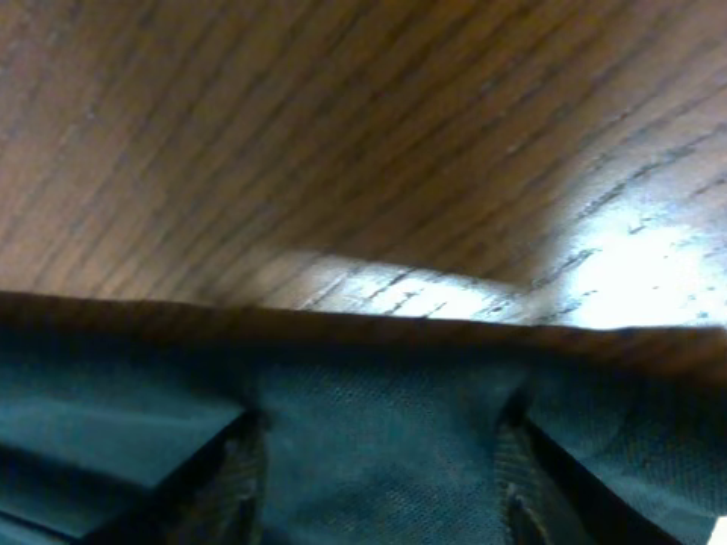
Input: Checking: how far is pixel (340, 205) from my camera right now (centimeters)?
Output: 7.4 cm
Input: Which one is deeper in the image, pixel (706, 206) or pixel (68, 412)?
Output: pixel (68, 412)
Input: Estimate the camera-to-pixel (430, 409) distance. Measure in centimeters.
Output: 8.8 cm
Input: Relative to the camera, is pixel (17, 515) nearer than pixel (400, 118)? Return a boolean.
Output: false
